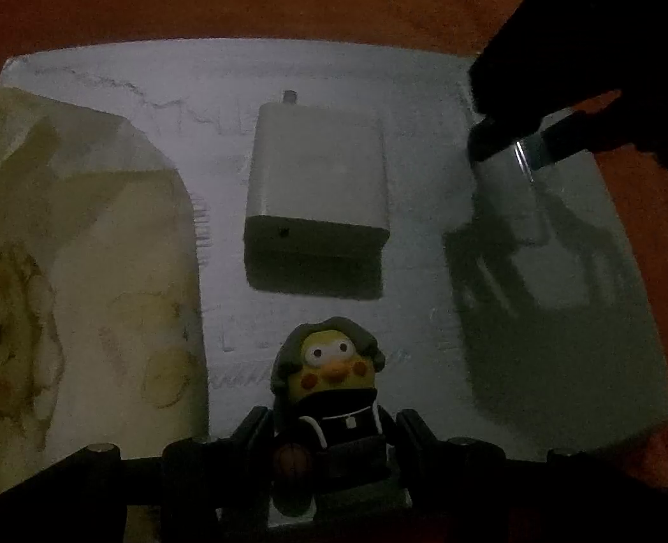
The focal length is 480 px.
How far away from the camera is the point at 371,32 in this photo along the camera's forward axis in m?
0.307

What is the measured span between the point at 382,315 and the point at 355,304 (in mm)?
12

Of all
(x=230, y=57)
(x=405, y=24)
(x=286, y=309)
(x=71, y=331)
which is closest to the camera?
(x=71, y=331)

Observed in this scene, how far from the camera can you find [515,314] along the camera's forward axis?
209 mm

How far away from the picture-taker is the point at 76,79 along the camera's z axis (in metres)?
0.208

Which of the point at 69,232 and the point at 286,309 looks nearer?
the point at 69,232

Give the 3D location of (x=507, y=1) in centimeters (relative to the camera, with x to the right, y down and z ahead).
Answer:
(16.4, -26.1, 37.7)

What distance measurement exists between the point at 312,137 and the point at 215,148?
2.01 inches

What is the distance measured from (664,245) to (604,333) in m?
0.138

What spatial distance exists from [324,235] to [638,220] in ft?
0.831

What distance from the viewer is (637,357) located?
8.51 inches

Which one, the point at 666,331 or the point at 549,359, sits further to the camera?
the point at 666,331

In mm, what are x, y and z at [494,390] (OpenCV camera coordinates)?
(69, 51, 191)

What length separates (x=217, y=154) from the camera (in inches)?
8.14

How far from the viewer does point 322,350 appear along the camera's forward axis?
0.143 meters

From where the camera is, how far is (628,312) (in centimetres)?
22.7

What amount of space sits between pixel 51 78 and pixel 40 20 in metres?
0.116

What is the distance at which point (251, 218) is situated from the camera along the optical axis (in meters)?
0.169

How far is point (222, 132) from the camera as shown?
8.34 inches

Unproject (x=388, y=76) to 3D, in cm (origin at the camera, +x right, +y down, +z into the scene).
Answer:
(3.1, -11.1, 25.2)

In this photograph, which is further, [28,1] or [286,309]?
[28,1]

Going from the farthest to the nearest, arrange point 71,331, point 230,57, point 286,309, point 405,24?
point 405,24
point 230,57
point 286,309
point 71,331

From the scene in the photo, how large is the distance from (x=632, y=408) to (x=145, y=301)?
233mm
